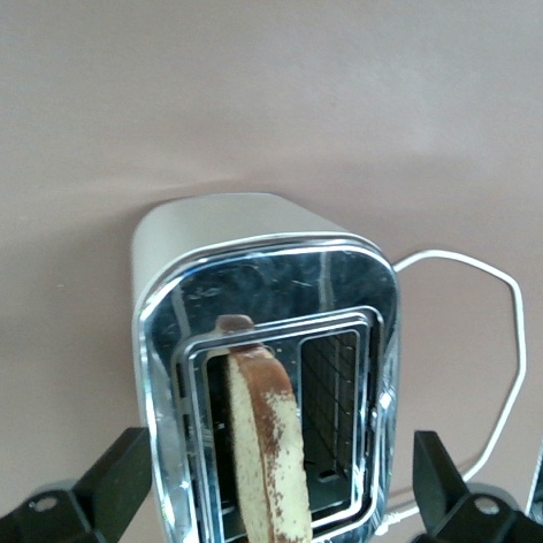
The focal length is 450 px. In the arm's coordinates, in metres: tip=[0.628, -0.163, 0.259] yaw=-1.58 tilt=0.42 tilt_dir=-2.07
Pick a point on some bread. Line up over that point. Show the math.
Bread: pixel (266, 449)
Spot straight below the gripper: (262, 395)
Offset right in the image: about -0.004 m
Offset up in the image: about -0.016 m
Image right, in the arm's axes = (cos(yaw), sin(yaw)) = (cos(-1.58), sin(-1.58)) = (-0.009, -1.000)
Image up, in the arm's axes = (-sin(yaw), cos(yaw)) = (1.000, -0.009)
Move = offset right * image right + offset up * image up = -0.004 * (-0.009, -1.000) + (-0.016) * (1.000, -0.009) = (-0.016, 0.004) m
Target = tip + move = (0.628, -0.163) + (-0.016, 0.004) = (0.612, -0.159) m
Length of the move = sqrt((-0.016)^2 + 0.004^2) = 0.016 m
Already lined up (within 0.02 m)? 0.016 < 0.02, so yes
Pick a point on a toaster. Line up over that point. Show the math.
Toaster: pixel (192, 247)
Spot straight below the gripper: (262, 395)
Offset right in the image: about -0.017 m
Offset up in the image: about 0.055 m
Image right, in the arm's axes = (cos(yaw), sin(yaw)) = (cos(-1.58), sin(-1.58)) = (-0.009, -1.000)
Image up, in the arm's axes = (-sin(yaw), cos(yaw)) = (1.000, -0.009)
Move = offset right * image right + offset up * image up = -0.017 * (-0.009, -1.000) + 0.055 * (1.000, -0.009) = (0.055, 0.017) m
Target = tip + move = (0.628, -0.163) + (0.055, 0.017) = (0.683, -0.146) m
Length of the move = sqrt(0.055^2 + 0.017^2) = 0.058 m
Already lined up (within 0.02 m)? 0.058 >= 0.02, so no
